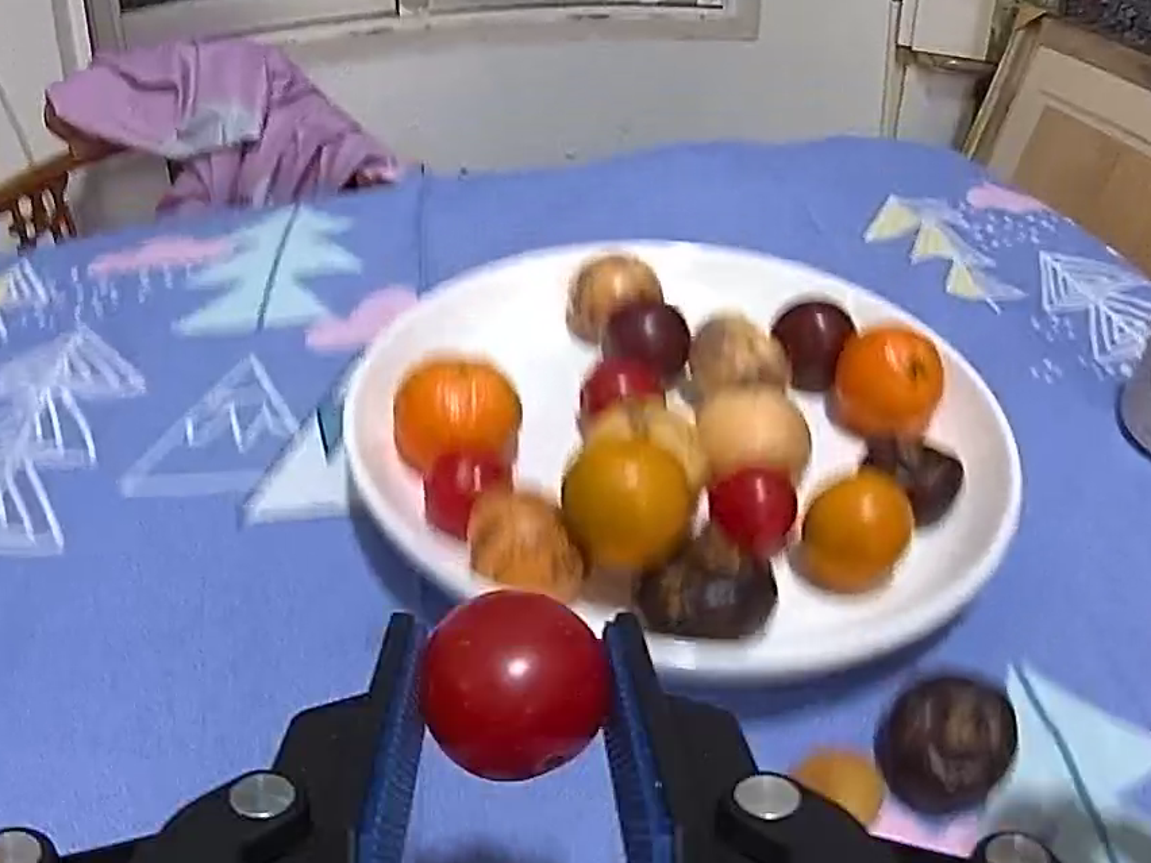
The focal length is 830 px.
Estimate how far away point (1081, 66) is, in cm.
107.6
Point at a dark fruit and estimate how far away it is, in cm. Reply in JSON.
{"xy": [946, 743], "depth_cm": 19.6}
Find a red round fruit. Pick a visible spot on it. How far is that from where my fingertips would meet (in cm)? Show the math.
Where the fingertips would meet: at (508, 653), depth ≈ 13.1 cm
Red round fruit: at (518, 682), depth ≈ 10.7 cm
Forward = object depth - fingertip depth = 10.7 - 13.1 = -2.4 cm
Right of the fingertips ≈ 0.1 cm
Down from the fingertips ≈ -0.2 cm
Total distance = √(forward² + right² + down²) = √((-2.4)² + 0.1² + (-0.2)²) = 2.4 cm
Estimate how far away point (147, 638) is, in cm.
26.0
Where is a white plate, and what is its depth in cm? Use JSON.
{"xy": [957, 574], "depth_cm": 23.4}
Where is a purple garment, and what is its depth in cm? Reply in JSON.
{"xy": [220, 122], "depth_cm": 94.2}
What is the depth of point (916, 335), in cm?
30.7
